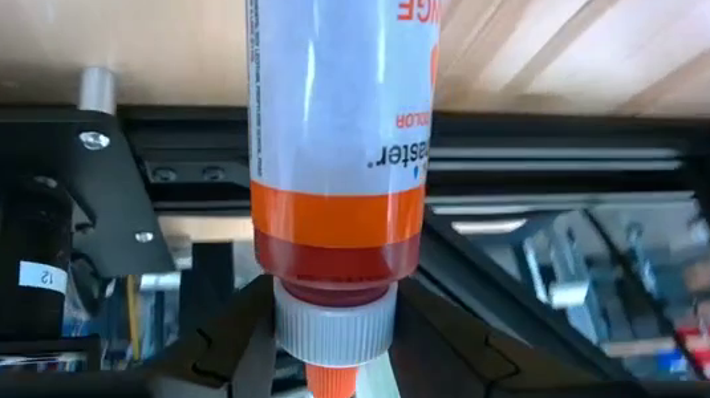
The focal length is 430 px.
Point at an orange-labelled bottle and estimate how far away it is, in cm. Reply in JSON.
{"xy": [343, 31], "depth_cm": 6.6}
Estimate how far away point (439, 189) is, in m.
0.243
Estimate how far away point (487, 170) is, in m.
0.229
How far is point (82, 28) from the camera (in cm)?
13.6
